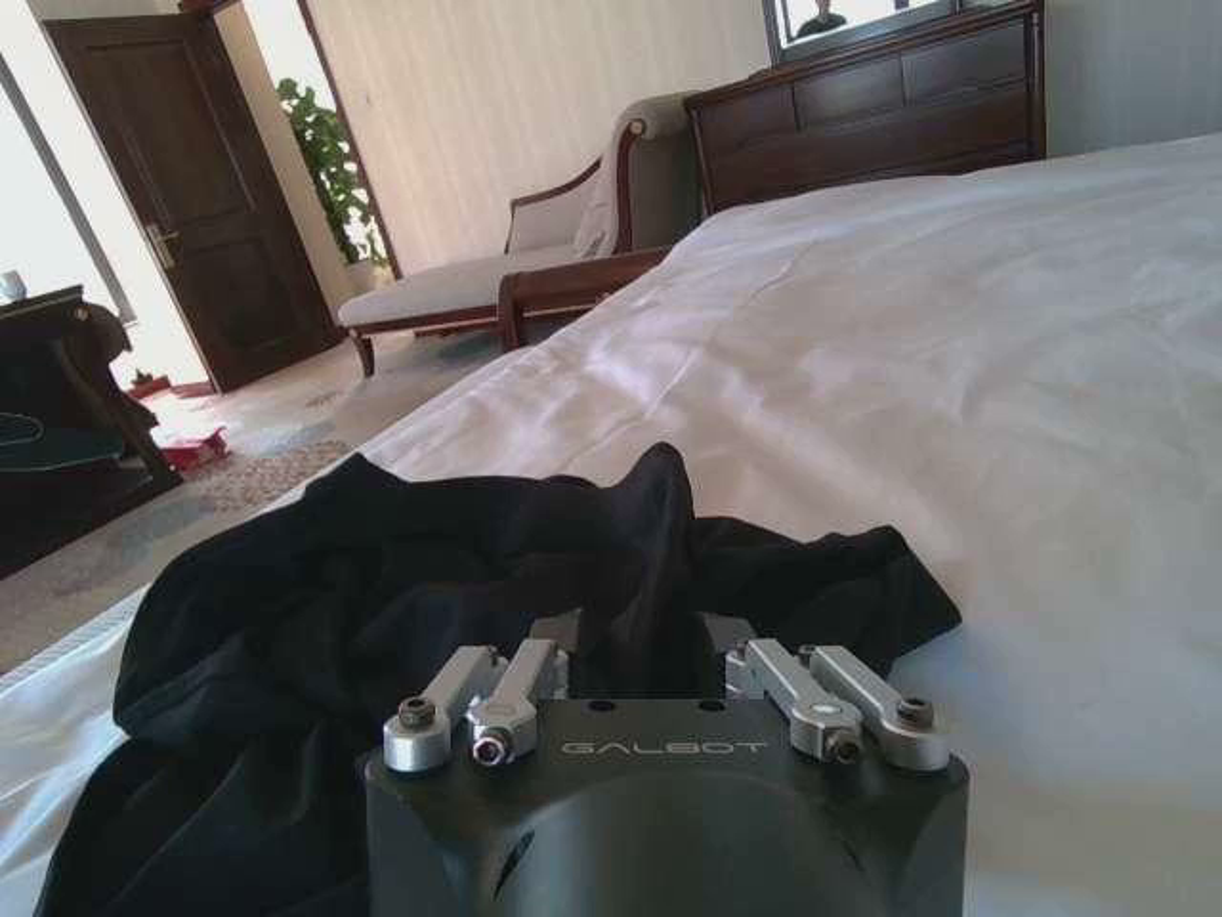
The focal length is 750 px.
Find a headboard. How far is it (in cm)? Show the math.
Location: (936, 96)
Opposite edges: (698, 139), (1042, 76)
Size in the image = √((1042 - 698)² + (139 - 76)²) = 350 px
Actual size ≈ 111.2 cm
Distance = focal length × actual size / size in the image = 750 × 111.2 / 350 = 238.3 cm
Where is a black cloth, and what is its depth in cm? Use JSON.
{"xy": [287, 635], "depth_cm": 30.2}
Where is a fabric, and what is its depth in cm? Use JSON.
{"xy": [468, 285], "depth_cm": 333.6}
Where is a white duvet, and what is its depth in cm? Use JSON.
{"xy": [974, 362], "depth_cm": 49.2}
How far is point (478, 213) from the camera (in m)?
3.91
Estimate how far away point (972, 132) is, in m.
2.38
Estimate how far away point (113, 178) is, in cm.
384.7
